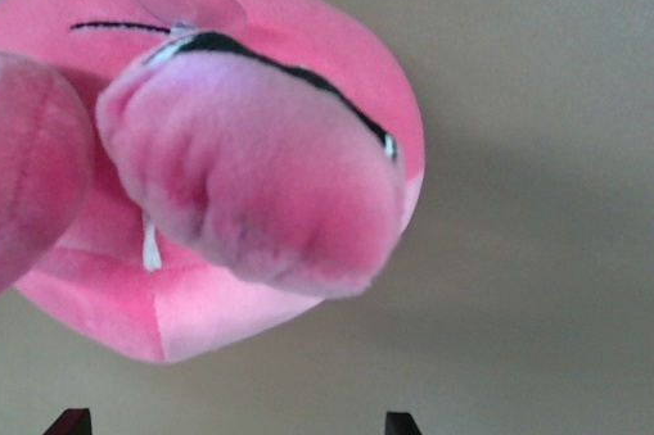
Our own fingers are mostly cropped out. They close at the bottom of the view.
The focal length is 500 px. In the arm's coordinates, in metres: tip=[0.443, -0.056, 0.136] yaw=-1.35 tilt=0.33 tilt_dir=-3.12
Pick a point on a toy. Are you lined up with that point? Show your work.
Toy: pixel (163, 144)
Spot straight below the gripper: (271, 239)
Offset right in the picture ≈ -0.003 m
Offset up in the picture ≈ 0.104 m
Picture right, in the arm's axes = (cos(yaw), sin(yaw)) = (cos(-1.35), sin(-1.35)) = (0.219, -0.976)
Picture up, in the arm's axes = (-sin(yaw), cos(yaw)) = (0.976, 0.219)
Move = offset right × picture right + offset up × picture up = -0.003 × (0.219, -0.976) + 0.104 × (0.976, 0.219) = (0.101, 0.026) m
Target = tip + move = (0.443, -0.056) + (0.101, 0.026) = (0.544, -0.030) m
Length of the move = √(0.101² + 0.026²) = 0.104 m
Lined up (within 0.02 m)? 0.104 ≥ 0.02, so no
